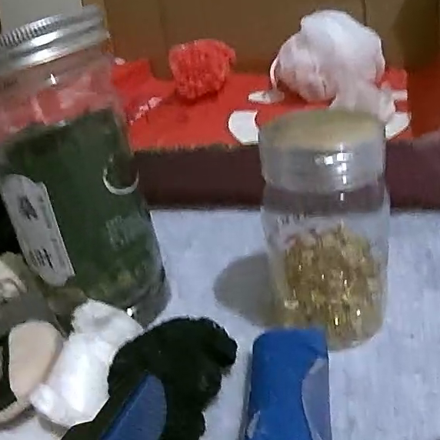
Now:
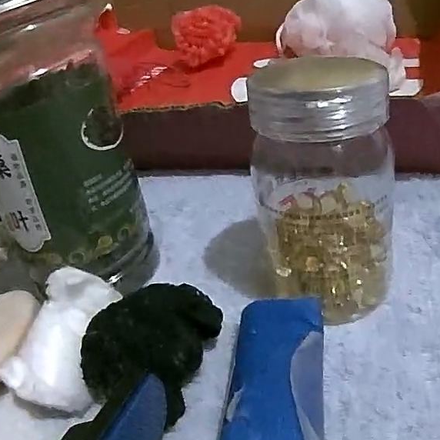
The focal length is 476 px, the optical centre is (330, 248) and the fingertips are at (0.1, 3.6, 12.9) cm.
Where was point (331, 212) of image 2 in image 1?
[332, 249]
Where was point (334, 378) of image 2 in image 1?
[339, 399]
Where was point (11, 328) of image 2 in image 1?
[37, 357]
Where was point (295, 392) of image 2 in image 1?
[307, 412]
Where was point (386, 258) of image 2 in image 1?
[382, 290]
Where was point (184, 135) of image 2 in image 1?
[189, 173]
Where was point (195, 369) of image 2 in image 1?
[214, 394]
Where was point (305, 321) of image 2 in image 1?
[311, 349]
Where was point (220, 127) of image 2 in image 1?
[224, 167]
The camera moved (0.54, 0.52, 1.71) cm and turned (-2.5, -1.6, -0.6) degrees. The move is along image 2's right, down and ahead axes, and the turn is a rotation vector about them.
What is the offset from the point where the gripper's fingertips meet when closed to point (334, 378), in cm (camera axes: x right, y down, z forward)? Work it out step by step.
Same point in image 1: (339, 399)
Lens distortion: small
Without the rotation = (339, 399) rotated by (2.5, 1.6, 0.6) degrees = (351, 377)
Disparity in x = 351 - 334 = 17 px
Pixels from centre = 351 - 330 = 21 px
Depth = (focal length × move right - pixels from centre × move ahead) / disparity = (476 × 0.54 - 21 × 1.71) / 17 = (257.04 - 35.91) / 17 = 221.13 / 17 = 13.0 cm
Right of the camera = (x - centre x) × depth / focal length = (334 - 330) × 13.0 / 476 = 0.1 cm
Down from the camera = (y - centre y) × depth / focal length = (378 - 248) × 13.0 / 476 = 3.6 cm
Offset = (right, down, depth) - fingertips = (0.1, 3.6, 13.0) - (0.1, 3.6, 12.9) = (0.0, 0.0, 0.1) cm
Would the fingertips close on that exact spot? yes
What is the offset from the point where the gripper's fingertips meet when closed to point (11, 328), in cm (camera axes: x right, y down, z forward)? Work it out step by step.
Same point in image 1: (37, 357)
Lens distortion: too large to triangulate
Estimated depth ≈ 14.1 cm
Right of the camera ≈ -11.4 cm
Down from the camera ≈ 2.9 cm
Offset = (right, down, depth) - fingertips = (-11.4, 2.9, 14.1) - (0.1, 3.6, 12.9) = (-11.5, -0.7, 1.2) cm
Would the fingertips close on that exact spot? no
